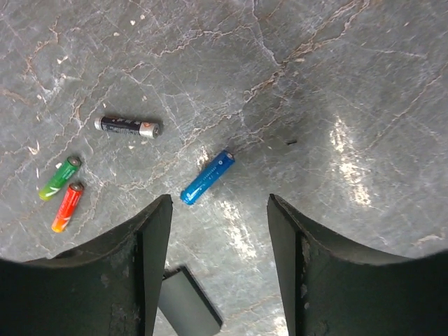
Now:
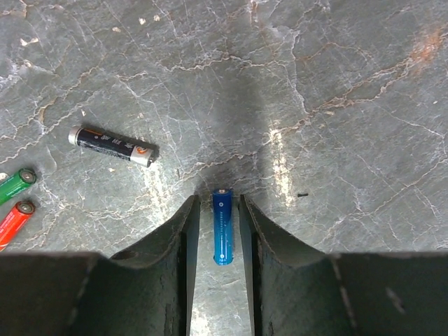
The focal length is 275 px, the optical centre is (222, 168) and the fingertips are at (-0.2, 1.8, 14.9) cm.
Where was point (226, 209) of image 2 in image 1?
[225, 165]
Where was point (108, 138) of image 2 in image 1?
[122, 119]
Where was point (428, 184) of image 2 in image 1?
[421, 110]
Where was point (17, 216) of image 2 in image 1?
[72, 194]
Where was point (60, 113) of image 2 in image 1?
[89, 109]
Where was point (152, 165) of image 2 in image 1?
[160, 137]
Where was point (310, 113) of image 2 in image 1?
[282, 64]
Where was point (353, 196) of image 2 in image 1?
[342, 135]
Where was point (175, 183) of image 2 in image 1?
[180, 149]
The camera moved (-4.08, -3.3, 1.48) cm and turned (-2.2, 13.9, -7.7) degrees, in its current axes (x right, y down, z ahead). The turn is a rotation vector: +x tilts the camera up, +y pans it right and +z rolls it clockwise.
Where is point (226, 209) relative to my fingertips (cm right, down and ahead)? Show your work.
In image 1: (225, 165)
Lens distortion: small
With the camera's turn undone = (225, 165) rotated by (2.2, -13.9, 7.7) degrees = (158, 150)
Shift in x = 158 - 226 = -68 px
Pixels from centre = 158 - 222 = -64 px
Depth = (focal length * move right - pixels from centre * move ahead) / shift = (275 * (-4.08) - (-64) * 1.48) / (-68) = (-1122 - (-94.72)) / (-68) = -1027.28 / (-68) = 15.1 cm
Right of the camera = (x - centre x) * depth / focal length = (226 - 222) * 15.1 / 275 = 0.2 cm
Down from the camera = (y - centre y) * depth / focal length = (209 - 168) * 15.1 / 275 = 2.3 cm
Offset = (right, down, depth) - fingertips = (0.2, 2.3, 15.1) - (-0.2, 1.8, 14.9) = (0.4, 0.5, 0.2) cm
Would closing now pinch that exact spot? yes
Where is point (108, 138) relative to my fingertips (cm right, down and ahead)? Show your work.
In image 1: (122, 119)
Lens distortion: small
With the camera's turn undone = (122, 119) rotated by (2.2, -13.9, 7.7) degrees = (46, 81)
Shift in x = 46 - 108 = -62 px
Pixels from centre = 46 - 222 = -176 px
Depth = (focal length * move right - pixels from centre * move ahead) / shift = (275 * (-4.08) - (-176) * 1.48) / (-62) = (-1122 - (-260.48)) / (-62) = -861.52 / (-62) = 13.9 cm
Right of the camera = (x - centre x) * depth / focal length = (108 - 222) * 13.9 / 275 = -5.8 cm
Down from the camera = (y - centre y) * depth / focal length = (138 - 168) * 13.9 / 275 = -1.5 cm
Offset = (right, down, depth) - fingertips = (-5.8, -1.5, 13.9) - (-0.2, 1.8, 14.9) = (-5.6, -3.3, -1.0) cm
Would closing now pinch that exact spot? no
